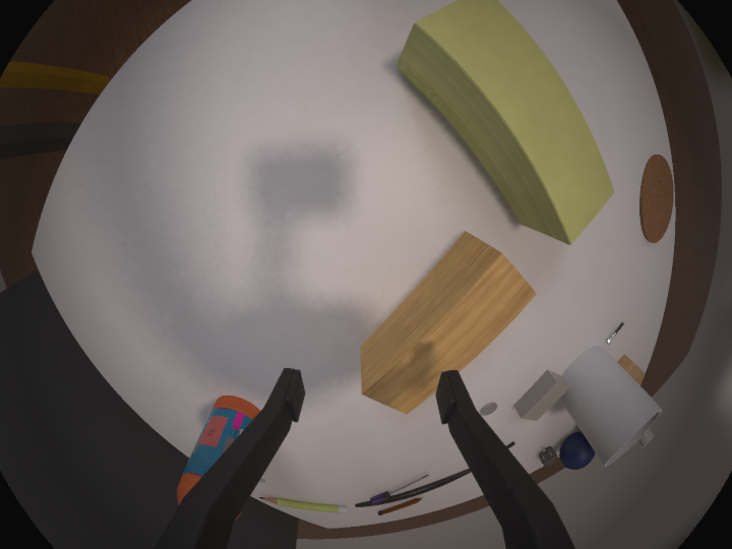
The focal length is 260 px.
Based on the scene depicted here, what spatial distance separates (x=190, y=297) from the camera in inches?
6.07

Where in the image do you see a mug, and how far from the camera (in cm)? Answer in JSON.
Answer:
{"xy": [607, 404], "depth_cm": 13.8}

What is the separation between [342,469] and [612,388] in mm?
302

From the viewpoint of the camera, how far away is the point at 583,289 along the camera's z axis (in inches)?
6.51

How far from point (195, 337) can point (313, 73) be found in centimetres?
19.7

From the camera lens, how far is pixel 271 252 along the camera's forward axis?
14.5 centimetres

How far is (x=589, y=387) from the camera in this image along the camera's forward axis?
0.165m

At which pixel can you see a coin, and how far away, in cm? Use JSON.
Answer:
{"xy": [488, 409], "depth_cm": 20.8}

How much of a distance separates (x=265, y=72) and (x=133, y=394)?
1.180 ft

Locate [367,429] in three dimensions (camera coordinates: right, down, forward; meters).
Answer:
(0.001, 0.144, 0.211)

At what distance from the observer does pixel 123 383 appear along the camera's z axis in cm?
19.4

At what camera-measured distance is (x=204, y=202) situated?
0.430 feet

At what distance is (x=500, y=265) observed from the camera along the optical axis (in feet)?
0.348

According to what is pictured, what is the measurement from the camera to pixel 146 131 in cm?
10.8

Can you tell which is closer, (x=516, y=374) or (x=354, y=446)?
(x=516, y=374)

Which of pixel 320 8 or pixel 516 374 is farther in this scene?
pixel 516 374

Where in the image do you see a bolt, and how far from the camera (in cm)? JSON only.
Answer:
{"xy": [614, 333], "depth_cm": 18.7}

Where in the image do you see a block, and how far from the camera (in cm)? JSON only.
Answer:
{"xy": [442, 323], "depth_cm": 11.6}

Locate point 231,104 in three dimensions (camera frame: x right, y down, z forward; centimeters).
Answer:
(-7.6, -9.7, 11.0)

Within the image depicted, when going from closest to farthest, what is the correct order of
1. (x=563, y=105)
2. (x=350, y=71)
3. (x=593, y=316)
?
(x=563, y=105), (x=350, y=71), (x=593, y=316)

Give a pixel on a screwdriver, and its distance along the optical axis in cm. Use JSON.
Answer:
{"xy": [386, 493], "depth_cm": 27.3}

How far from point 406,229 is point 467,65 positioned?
9.2 centimetres
